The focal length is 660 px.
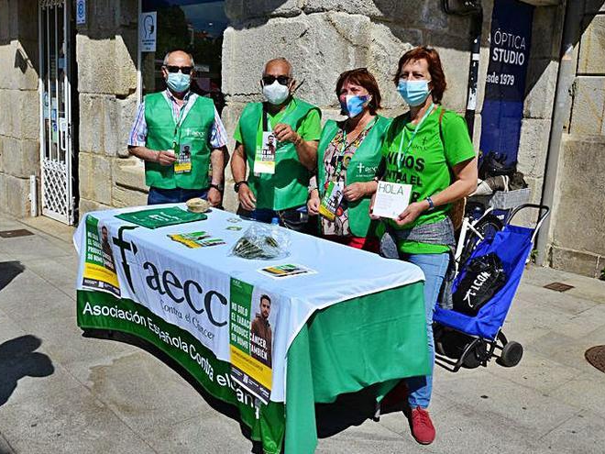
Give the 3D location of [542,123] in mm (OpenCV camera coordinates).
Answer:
(2419, -1047, 6806)

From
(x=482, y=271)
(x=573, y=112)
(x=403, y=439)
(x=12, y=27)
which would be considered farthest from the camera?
(x=12, y=27)

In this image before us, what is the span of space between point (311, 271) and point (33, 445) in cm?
157

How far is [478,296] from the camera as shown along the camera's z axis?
4.12 meters

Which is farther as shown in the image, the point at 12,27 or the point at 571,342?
the point at 12,27

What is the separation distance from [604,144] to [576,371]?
301 cm

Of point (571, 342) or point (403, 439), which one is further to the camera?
point (571, 342)

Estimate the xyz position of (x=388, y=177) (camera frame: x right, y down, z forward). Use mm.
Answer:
(451, -261, 3520)

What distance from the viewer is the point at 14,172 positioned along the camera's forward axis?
8.73 meters

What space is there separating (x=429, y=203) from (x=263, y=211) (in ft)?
4.33

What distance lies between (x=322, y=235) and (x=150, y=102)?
1.60 m

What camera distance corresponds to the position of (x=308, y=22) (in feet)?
15.5

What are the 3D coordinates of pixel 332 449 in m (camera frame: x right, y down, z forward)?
(0.14, 1.08, 3.23)

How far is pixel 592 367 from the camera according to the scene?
175 inches

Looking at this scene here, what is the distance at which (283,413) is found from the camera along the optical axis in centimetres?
285

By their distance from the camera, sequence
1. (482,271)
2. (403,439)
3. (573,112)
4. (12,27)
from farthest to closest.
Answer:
(12,27), (573,112), (482,271), (403,439)

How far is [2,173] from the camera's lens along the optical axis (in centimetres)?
904

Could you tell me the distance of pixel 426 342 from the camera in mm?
3250

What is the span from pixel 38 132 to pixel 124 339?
200 inches

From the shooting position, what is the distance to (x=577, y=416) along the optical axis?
3703 millimetres

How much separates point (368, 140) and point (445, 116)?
0.51m

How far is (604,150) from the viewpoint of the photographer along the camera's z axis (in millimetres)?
6523

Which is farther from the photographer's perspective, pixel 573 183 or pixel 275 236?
pixel 573 183
